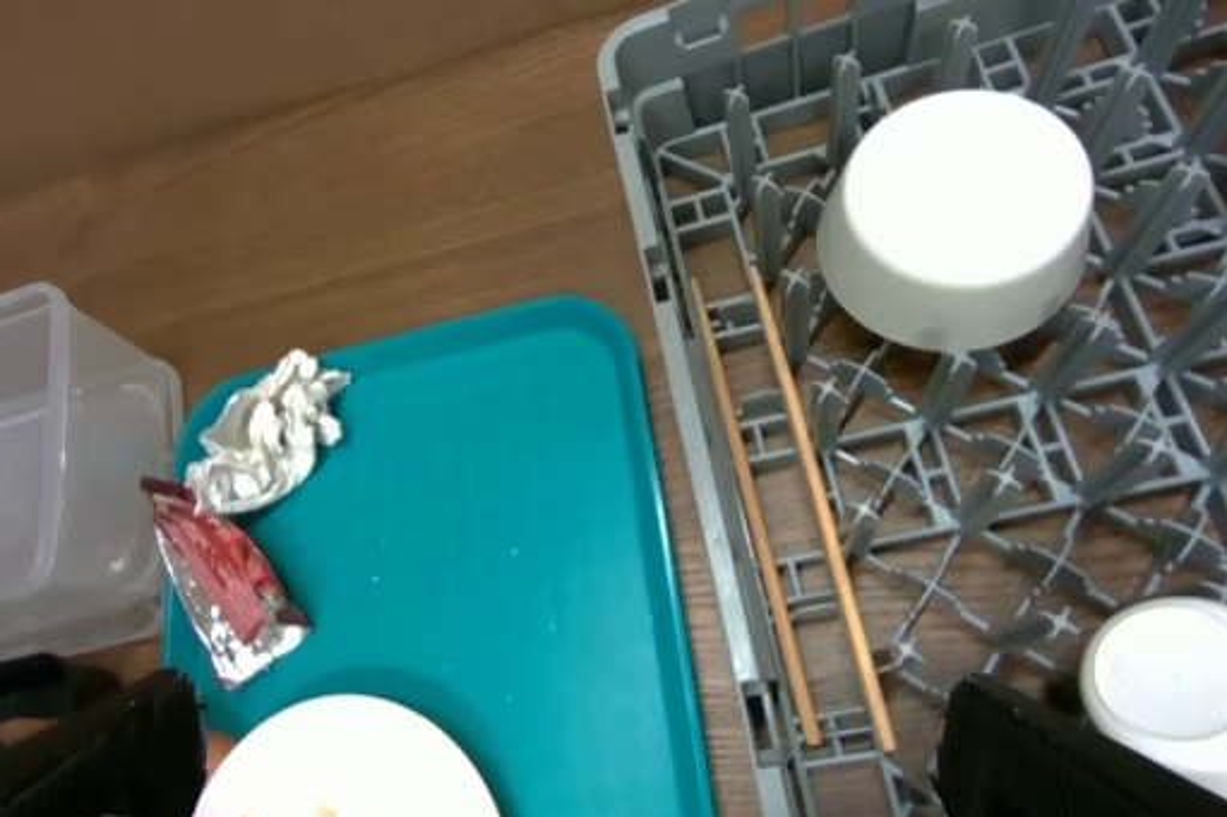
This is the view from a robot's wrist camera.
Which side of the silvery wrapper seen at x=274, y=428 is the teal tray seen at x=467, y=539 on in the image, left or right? right
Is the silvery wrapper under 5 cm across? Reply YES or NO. NO
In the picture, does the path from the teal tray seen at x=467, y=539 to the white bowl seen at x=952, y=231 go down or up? up
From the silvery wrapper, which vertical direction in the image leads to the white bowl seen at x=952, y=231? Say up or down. up
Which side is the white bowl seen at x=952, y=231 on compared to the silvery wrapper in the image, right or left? right
